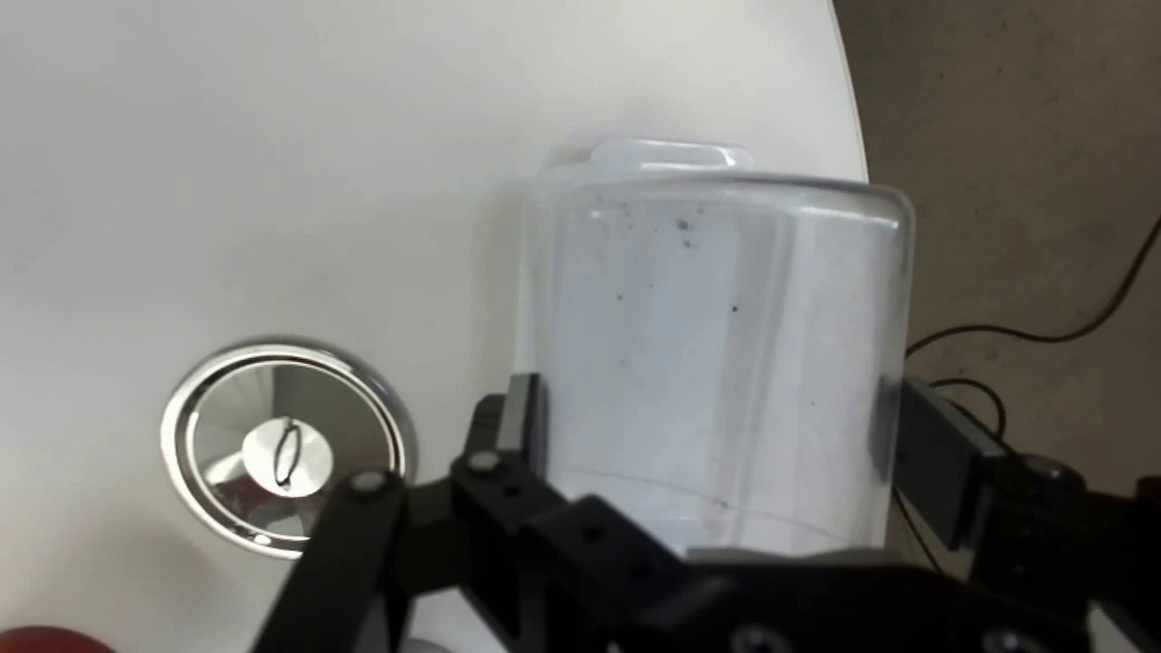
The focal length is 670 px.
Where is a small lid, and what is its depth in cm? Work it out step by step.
Position in the image: (284, 418)
Edge pixels: (187, 504), (372, 372)
Span in pixels = sqrt((372 - 187)**2 + (504 - 372)**2) = 227 px
True span ~ 9.8 cm
Depth = focal length * true span / span in pixels = 670 * 9.8 / 227 = 28.9 cm
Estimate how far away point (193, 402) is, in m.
0.263
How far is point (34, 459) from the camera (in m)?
0.271
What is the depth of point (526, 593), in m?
0.105
